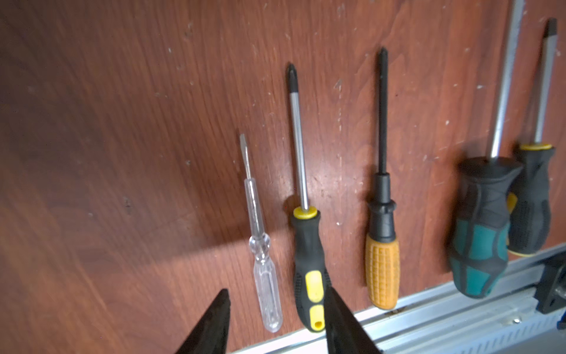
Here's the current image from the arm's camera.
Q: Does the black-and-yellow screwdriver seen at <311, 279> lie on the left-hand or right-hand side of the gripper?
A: right
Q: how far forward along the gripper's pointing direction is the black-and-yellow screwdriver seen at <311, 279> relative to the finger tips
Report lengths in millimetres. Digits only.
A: 21
